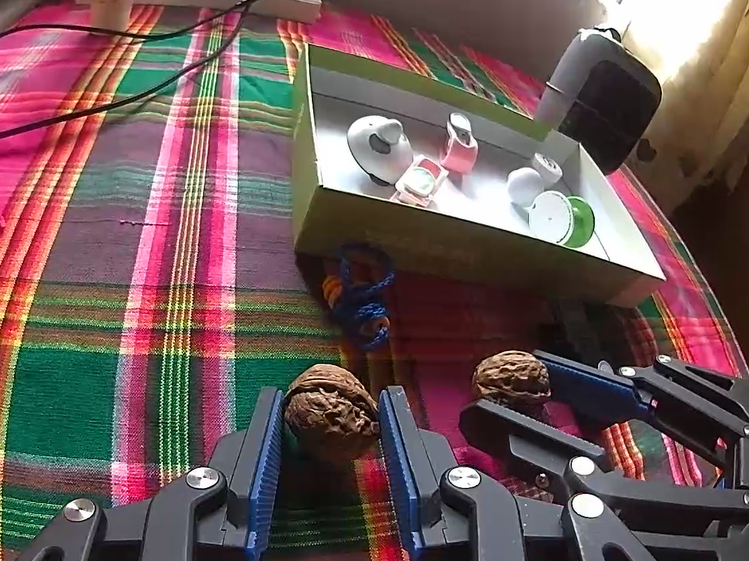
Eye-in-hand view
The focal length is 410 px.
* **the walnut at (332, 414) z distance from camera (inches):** 4.2
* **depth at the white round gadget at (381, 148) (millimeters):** 197
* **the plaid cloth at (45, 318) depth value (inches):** 4.6
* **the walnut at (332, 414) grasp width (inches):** 0.9
